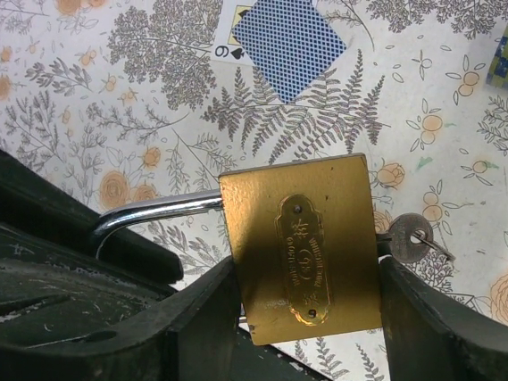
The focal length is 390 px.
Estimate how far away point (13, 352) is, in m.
0.040
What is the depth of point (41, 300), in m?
0.125
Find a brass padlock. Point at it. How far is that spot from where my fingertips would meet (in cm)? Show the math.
Where the fingertips would meet: pixel (310, 266), depth ≈ 14.9 cm
Brass padlock: pixel (296, 205), depth ≈ 12.9 cm
Ahead = object depth - fingertip depth = 12.9 - 14.9 = -2.0 cm
Right of the fingertips ≈ -0.4 cm
Down from the fingertips ≈ -2.3 cm
Straight-line distance = sqrt(ahead^2 + right^2 + down^2) = sqrt((-2.0)^2 + (-0.4)^2 + (-2.3)^2) = 3.1 cm
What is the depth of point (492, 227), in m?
0.245
